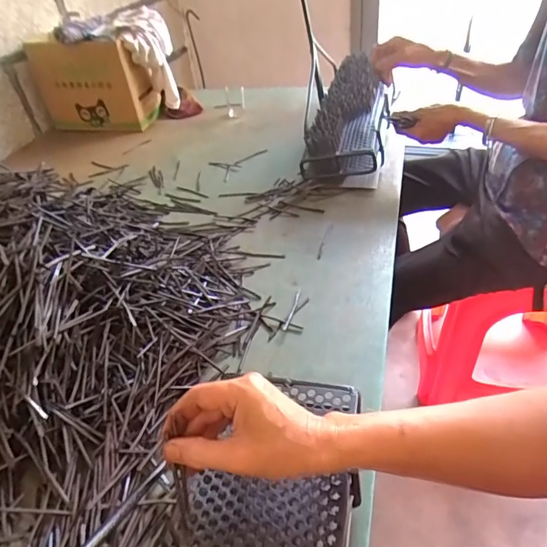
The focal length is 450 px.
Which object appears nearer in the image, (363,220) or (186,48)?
(363,220)

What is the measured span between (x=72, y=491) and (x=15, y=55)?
1.27 meters

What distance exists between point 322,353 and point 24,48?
4.095 ft

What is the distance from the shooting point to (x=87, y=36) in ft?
3.84

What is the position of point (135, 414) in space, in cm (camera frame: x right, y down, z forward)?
(-16.0, 16.3, 51.6)

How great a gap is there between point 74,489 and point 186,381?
0.543ft

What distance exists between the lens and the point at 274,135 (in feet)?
3.88

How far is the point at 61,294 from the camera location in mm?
538

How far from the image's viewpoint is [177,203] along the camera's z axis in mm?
967

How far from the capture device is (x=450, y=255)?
0.84 meters

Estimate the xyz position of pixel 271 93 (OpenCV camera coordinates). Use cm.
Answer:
(-0.5, -55.4, 137.6)

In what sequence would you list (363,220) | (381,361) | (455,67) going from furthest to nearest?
(455,67), (363,220), (381,361)

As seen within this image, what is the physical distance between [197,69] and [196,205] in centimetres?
161.1

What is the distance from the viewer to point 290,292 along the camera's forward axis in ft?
2.28

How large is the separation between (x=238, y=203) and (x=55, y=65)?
76.1 centimetres

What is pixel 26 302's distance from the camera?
1.679 ft

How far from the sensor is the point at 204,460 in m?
0.32

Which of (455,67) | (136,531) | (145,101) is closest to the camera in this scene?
(136,531)

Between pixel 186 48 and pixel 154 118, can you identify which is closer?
pixel 154 118

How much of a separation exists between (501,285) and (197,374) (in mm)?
599

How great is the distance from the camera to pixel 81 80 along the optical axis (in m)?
1.26

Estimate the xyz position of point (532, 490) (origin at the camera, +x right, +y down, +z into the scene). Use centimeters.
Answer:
(19.9, 16.7, 34.4)

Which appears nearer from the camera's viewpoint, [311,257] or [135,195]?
[311,257]
